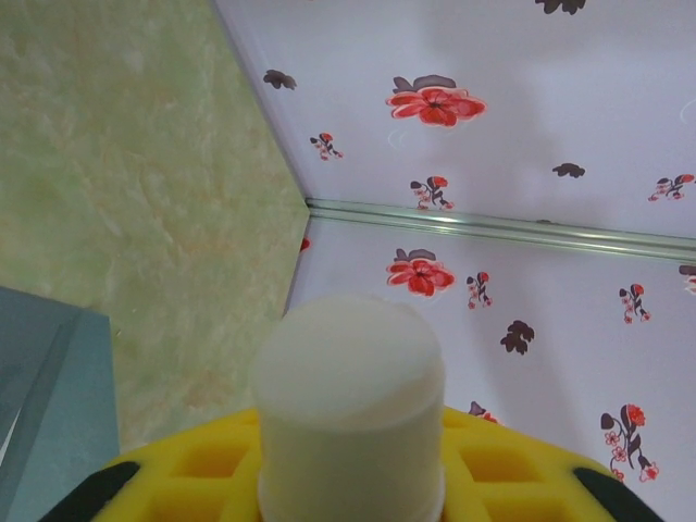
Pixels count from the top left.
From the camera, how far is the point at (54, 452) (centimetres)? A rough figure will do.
30 cm
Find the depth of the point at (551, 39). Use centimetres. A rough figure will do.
42 cm
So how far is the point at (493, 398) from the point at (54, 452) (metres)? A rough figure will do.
0.58 m
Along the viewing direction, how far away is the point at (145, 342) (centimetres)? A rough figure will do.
39 cm
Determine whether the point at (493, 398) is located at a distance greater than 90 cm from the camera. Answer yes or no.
No
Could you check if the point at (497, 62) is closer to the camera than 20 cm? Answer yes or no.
No
